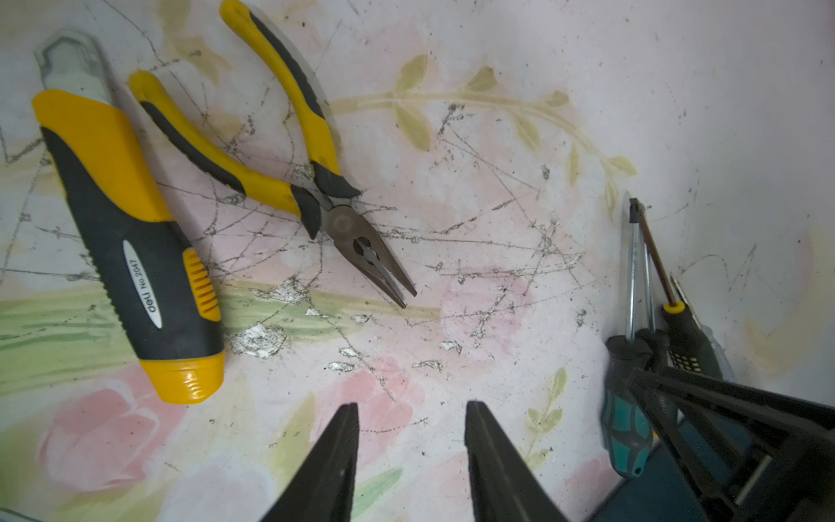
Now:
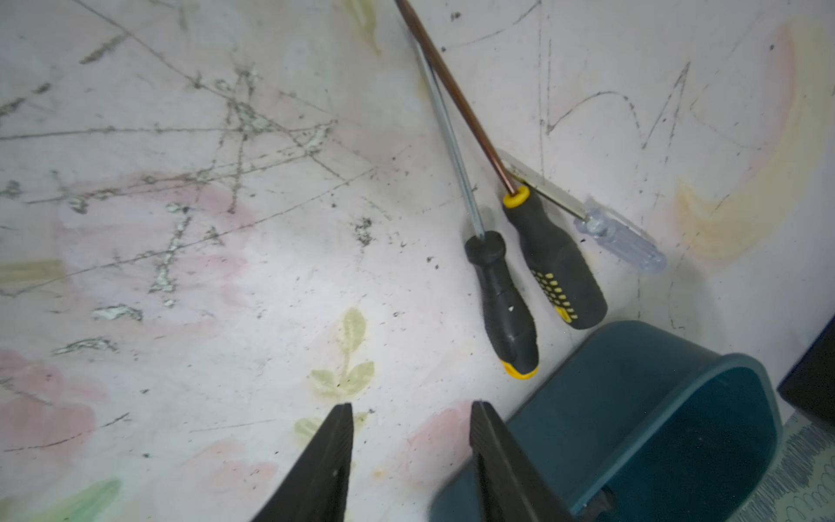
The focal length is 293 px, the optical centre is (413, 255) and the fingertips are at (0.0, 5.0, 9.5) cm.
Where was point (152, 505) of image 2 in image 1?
[409, 497]
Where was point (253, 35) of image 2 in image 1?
[562, 205]
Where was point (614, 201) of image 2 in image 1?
[710, 321]
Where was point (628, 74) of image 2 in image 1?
[725, 246]
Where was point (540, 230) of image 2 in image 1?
[690, 329]
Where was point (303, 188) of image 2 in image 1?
[560, 286]
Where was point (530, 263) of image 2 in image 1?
[676, 350]
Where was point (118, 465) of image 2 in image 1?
[407, 457]
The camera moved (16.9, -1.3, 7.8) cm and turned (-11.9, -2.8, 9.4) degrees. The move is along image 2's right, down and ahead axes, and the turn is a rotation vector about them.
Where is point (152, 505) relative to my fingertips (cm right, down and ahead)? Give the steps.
Match in image 1: (409, 497)
Lens distortion: small
Corrected for the turn = (409, 497) rotated by (11.9, 2.8, -9.4) degrees = (453, 406)
Parallax in x = 453 - 152 = 301 px
Pixels from centre = 453 - 413 = 40 px
Depth = (focal length · move right - pixels from centre · move ahead) / parallax = (293 · 16.9 - 40 · 7.8) / 301 = (4951.7 - 312) / 301 = 4639.7 / 301 = 15.4 cm
Right of the camera ≈ -13.8 cm
Down from the camera ≈ 12.4 cm
From the fingertips = (right, down, depth) - fingertips = (-13.8, 12.4, 15.4) - (0.0, 5.0, 9.5) = (-13.8, 7.4, 5.9) cm
Would closing now pinch that exact spot? no
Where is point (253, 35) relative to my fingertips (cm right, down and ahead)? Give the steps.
Match in image 1: (562, 205)
Lens distortion: small
Corrected for the turn = (562, 205) rotated by (11.9, 2.8, -9.4) degrees = (575, 109)
Parallax in x = 575 - 253 = 322 px
Pixels from centre = 575 - 413 = 162 px
Depth = (focal length · move right - pixels from centre · move ahead) / parallax = (293 · 16.9 - 162 · 7.8) / 322 = (4951.7 - 1263.6) / 322 = 3688.1 / 322 = 11.5 cm
Right of the camera ≈ -6.3 cm
Down from the camera ≈ -8.1 cm
From the fingertips = (right, down, depth) - fingertips = (-6.3, -8.1, 11.5) - (0.0, 5.0, 9.5) = (-6.3, -13.1, 2.0) cm
Would closing now pinch that exact spot? no
